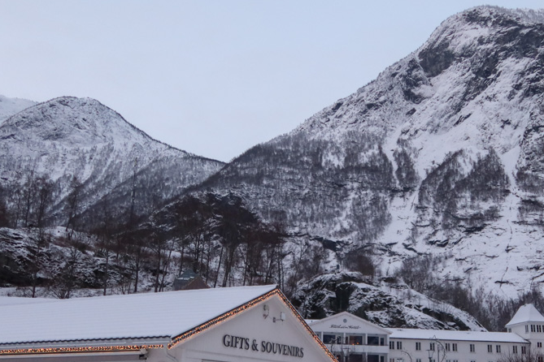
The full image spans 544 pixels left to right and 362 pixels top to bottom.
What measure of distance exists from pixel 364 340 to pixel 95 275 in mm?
31489

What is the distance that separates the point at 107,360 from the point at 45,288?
179ft

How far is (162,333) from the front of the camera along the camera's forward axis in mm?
16148

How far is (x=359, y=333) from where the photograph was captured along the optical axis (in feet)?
241

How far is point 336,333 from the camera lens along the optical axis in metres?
73.0

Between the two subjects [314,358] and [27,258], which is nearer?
[314,358]

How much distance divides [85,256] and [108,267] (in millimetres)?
2869

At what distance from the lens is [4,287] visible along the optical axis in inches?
2668

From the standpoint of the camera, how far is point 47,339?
59.6 ft

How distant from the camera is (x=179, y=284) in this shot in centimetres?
3234

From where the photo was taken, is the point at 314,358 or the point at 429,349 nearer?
the point at 314,358

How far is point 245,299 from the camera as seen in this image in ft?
61.0

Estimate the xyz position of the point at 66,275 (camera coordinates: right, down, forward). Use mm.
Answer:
(-21214, 10016, 68772)

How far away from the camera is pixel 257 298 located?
19.1 meters

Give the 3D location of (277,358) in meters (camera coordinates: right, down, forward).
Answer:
(0.20, 5.70, 20.07)

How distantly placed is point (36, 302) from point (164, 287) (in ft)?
185

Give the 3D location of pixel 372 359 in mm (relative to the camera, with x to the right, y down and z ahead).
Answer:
(11801, 21203, 72592)

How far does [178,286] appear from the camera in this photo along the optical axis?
3282cm

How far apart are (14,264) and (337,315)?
35246 millimetres

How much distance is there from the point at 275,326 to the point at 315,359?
121 inches
